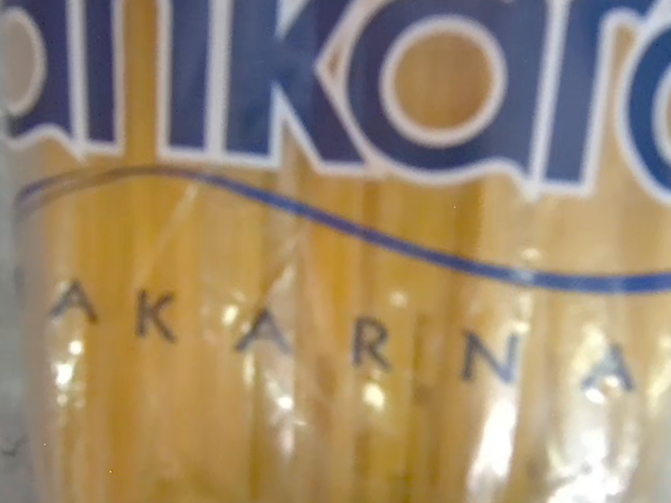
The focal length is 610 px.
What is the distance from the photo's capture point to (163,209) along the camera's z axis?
0.053m

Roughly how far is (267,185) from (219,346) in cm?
1.4

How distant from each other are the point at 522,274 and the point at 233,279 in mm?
24

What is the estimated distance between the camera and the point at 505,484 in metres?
0.051

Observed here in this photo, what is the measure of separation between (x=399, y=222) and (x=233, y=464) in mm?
25

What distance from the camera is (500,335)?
0.049 metres

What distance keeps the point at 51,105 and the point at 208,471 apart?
3.4cm

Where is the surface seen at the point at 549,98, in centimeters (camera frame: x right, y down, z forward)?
(1.6, -1.1, 4.8)

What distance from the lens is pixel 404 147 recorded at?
49 millimetres

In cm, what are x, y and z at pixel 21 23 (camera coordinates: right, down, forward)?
(-2.8, -1.9, 5.7)

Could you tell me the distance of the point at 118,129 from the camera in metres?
0.054

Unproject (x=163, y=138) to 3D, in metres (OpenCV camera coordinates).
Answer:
(-0.014, -0.009, 0.053)

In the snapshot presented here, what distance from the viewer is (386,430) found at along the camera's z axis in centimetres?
5.1

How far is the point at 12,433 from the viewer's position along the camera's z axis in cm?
8.9

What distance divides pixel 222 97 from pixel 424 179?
1.8 cm

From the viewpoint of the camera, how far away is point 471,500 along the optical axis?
0.051 metres

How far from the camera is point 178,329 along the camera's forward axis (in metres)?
0.053

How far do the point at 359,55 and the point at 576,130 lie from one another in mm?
18
